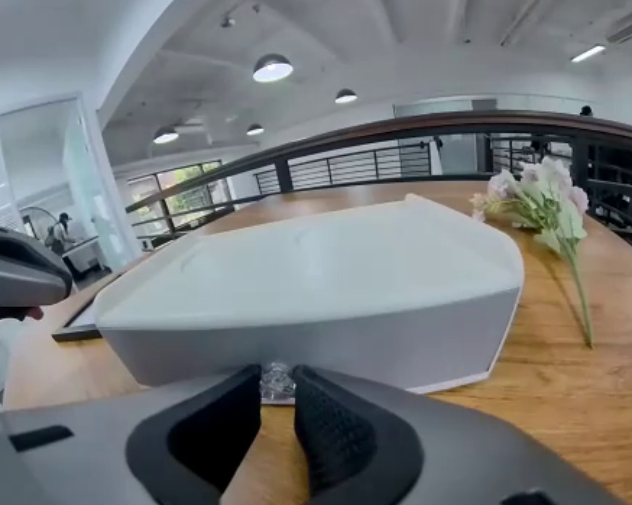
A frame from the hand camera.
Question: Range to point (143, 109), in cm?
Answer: Looks like 329.3 centimetres.

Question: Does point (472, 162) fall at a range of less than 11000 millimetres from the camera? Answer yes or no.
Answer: yes

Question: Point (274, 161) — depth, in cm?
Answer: Point (274, 161) sits about 102.8 centimetres away.

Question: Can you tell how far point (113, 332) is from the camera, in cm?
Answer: 9.4 centimetres or so.

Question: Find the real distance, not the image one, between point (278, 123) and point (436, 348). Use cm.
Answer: It comes to 641.4 centimetres.

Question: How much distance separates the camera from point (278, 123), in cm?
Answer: Roughly 537.3 centimetres from the viewpoint.

